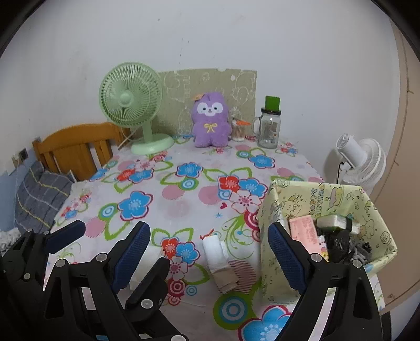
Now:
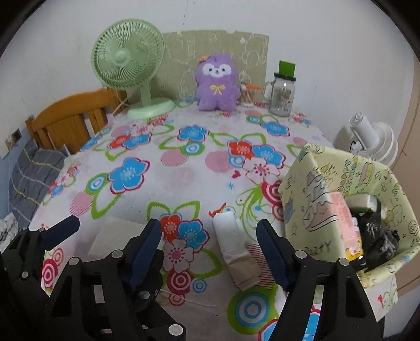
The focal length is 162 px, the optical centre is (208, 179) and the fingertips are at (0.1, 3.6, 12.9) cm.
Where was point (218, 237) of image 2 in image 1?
[207, 254]
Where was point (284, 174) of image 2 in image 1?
[262, 204]
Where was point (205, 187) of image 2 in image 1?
[197, 216]
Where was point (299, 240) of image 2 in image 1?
[265, 256]
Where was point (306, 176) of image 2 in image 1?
[270, 207]
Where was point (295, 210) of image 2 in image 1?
[265, 233]
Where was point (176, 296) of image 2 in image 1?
[174, 298]
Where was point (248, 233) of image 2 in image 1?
[230, 251]
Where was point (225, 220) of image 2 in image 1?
[212, 242]
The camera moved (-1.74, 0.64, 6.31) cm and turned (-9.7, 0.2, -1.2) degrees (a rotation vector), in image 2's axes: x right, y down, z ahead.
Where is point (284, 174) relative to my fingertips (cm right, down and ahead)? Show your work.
Match in image 1: (262, 204)
Lens distortion: too large to triangulate
Depth: about 26.7 cm
Right of the camera: about 13.6 cm
Down from the camera: about -1.0 cm
Offset = (right, down, depth) - fingertips = (13.6, -1.0, 26.7) - (0.1, 3.6, 12.9) = (13.5, -4.6, 13.8) cm
Is that point where the fingertips would close? no
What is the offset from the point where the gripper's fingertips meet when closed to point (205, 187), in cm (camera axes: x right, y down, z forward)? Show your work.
Match in image 1: (197, 216)
Lens distortion: small
Corrected for the turn = (197, 216) rotated by (9.7, -0.2, 1.2) degrees = (196, 188)
Shift in x = 196 - 205 = -9 px, too small to triangulate
Depth: about 24.8 cm
Right of the camera: about -0.6 cm
Down from the camera: about 1.1 cm
Offset = (right, down, depth) - fingertips = (-0.6, 1.1, 24.8) - (0.1, 3.6, 12.9) = (-0.7, -2.5, 11.9) cm
Is that point where the fingertips would close? no
